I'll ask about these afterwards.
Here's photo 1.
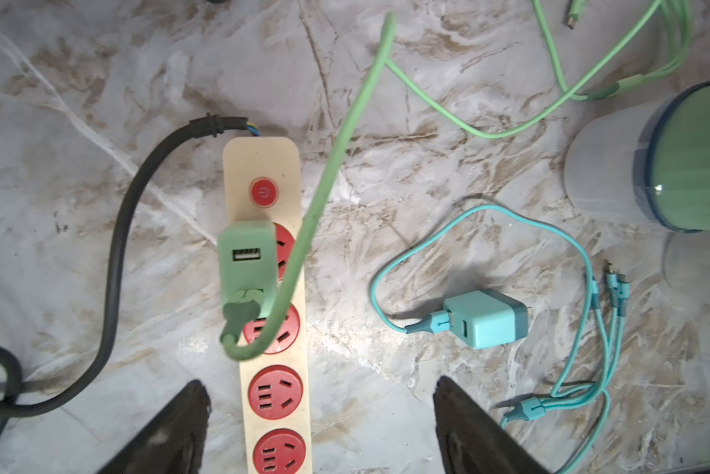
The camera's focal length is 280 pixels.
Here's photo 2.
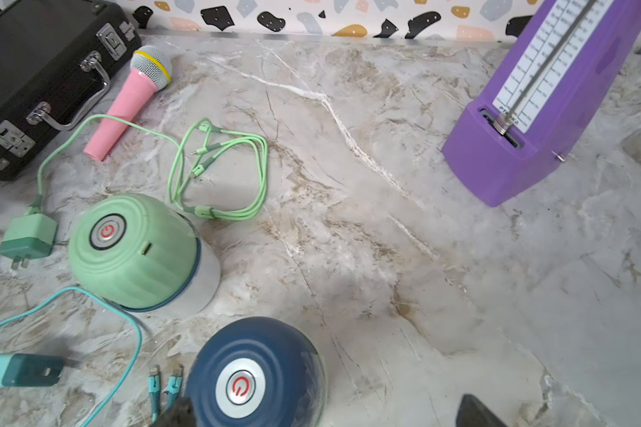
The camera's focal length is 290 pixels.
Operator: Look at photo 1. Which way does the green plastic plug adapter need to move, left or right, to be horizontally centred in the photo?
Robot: left
